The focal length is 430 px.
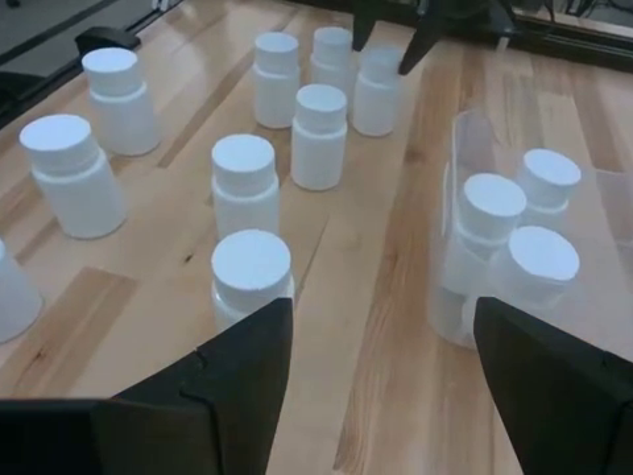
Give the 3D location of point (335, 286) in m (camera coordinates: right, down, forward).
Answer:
(0.013, 0.032, 0.275)

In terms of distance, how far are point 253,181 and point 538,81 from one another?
16.53 inches

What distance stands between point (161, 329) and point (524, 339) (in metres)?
0.213

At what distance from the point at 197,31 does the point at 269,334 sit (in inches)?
20.11

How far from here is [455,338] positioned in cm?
25.2

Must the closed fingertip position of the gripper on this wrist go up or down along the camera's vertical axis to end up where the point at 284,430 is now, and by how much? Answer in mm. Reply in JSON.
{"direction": "down", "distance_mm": 77}

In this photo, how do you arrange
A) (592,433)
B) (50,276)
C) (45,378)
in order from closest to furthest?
(592,433) < (45,378) < (50,276)

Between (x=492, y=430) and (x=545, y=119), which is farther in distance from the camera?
(x=545, y=119)

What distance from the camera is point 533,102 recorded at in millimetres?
460

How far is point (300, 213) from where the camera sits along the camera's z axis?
31.8 cm

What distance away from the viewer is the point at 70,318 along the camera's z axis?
249 millimetres

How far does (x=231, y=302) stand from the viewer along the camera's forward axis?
19.5 centimetres

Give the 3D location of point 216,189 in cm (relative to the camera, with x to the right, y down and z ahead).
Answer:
(-5.8, -2.8, 25.6)

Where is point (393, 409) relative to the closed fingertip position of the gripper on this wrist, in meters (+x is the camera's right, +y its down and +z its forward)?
(0.024, 0.071, 0.116)

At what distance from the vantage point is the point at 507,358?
86mm

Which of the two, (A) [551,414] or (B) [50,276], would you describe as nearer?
(A) [551,414]

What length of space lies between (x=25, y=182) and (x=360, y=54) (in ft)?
0.916

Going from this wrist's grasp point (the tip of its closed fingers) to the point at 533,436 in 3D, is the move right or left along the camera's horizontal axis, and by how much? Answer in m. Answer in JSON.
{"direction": "right", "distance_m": 0.023}

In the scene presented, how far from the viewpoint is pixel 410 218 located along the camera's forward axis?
12.70 inches

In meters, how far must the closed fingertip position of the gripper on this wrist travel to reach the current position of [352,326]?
0.152

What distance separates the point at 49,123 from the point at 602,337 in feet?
1.172

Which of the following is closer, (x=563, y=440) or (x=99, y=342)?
(x=563, y=440)

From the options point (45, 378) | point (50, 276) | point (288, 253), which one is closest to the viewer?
point (288, 253)

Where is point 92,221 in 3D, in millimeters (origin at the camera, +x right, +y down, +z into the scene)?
(-140, -10, 278)

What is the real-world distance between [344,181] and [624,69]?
1.499ft

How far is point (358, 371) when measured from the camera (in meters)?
0.237

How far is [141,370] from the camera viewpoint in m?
0.231
